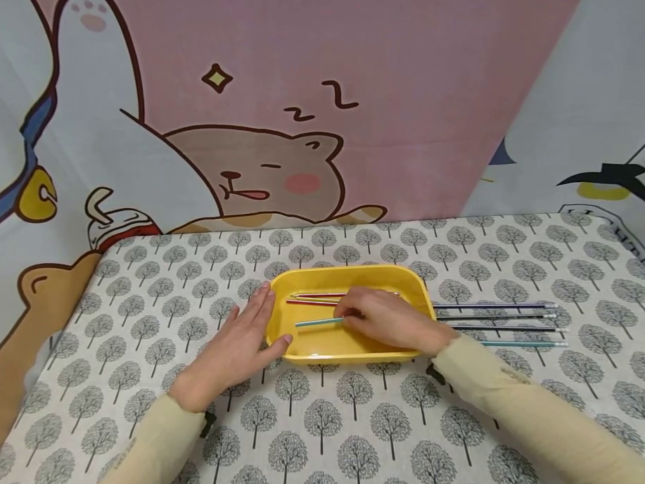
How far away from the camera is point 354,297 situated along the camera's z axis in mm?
474

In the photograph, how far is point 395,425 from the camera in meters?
0.445

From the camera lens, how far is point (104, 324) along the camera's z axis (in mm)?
559

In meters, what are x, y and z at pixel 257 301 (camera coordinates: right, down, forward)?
(-0.099, 0.100, 0.496)

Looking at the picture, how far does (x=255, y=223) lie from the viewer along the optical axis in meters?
0.693

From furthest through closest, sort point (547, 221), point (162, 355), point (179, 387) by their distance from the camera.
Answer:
1. point (547, 221)
2. point (162, 355)
3. point (179, 387)

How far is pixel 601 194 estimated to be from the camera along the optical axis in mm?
671

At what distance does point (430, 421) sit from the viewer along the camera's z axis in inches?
17.62

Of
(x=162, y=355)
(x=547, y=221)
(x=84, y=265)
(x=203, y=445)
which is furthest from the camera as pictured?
(x=547, y=221)

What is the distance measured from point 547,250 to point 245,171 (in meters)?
0.568

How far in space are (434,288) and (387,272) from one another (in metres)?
0.107

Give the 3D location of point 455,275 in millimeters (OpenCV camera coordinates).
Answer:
(233, 66, 614)

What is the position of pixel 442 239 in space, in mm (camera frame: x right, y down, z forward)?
(232, -6, 673)

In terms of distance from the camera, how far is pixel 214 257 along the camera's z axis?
2.164ft

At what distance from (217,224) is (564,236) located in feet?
2.214

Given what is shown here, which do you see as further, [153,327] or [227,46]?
[153,327]

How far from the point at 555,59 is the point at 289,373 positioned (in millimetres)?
587

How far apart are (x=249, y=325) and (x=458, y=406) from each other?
0.304 metres

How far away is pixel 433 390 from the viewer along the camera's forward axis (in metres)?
0.477

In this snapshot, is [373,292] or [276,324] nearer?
[373,292]

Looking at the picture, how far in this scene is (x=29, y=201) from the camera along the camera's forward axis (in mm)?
439

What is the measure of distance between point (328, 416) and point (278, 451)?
3.18 inches
